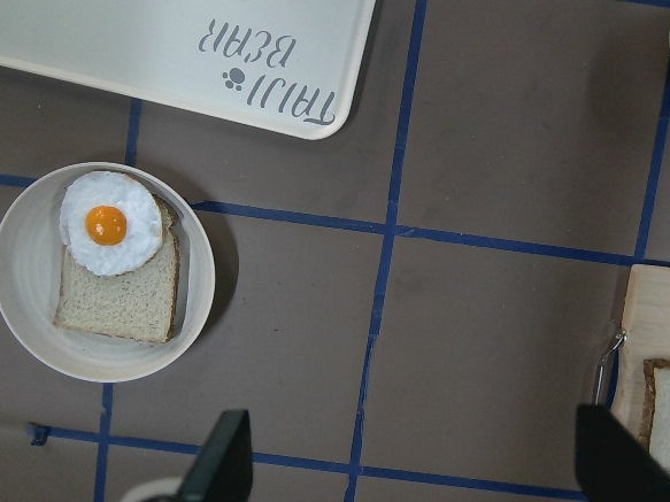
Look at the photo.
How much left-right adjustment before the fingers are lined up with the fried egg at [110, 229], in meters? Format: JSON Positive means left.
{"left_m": 0.240}
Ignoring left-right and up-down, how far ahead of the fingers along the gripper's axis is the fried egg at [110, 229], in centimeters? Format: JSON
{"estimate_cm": 31.0}
